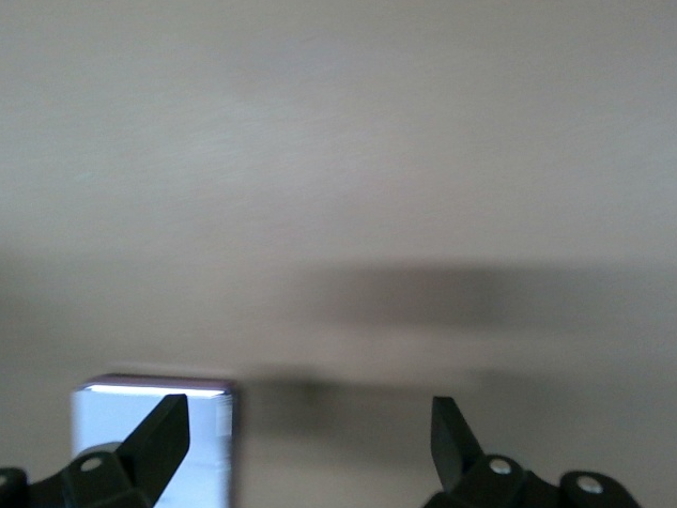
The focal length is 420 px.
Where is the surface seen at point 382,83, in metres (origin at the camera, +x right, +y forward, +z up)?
(0.021, 0.199, 0.082)

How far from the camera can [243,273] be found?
209mm

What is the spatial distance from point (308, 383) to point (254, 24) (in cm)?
18.0

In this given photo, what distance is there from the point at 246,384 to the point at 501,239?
14.7 centimetres

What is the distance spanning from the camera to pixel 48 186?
0.213m

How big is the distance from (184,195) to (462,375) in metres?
0.167

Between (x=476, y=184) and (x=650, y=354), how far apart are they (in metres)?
0.119

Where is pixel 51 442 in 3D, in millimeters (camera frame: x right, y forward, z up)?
(-156, 223, -102)

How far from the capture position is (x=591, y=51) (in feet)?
0.625

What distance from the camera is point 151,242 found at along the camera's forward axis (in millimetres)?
211

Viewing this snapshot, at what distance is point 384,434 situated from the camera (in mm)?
211

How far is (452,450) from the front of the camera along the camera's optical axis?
0.117 m

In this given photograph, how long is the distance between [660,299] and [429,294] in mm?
110

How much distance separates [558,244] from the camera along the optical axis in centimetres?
19.8

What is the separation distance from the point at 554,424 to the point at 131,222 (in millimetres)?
237

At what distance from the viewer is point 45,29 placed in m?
0.209

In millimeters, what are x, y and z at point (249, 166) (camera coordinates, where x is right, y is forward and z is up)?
(-44, 205, 43)

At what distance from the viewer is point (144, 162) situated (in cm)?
20.9
